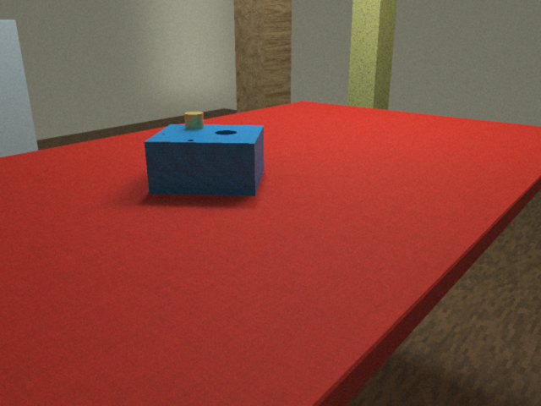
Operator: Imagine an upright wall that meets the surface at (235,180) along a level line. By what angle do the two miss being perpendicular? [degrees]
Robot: 90
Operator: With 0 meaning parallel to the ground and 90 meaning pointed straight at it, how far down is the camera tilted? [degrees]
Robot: 20
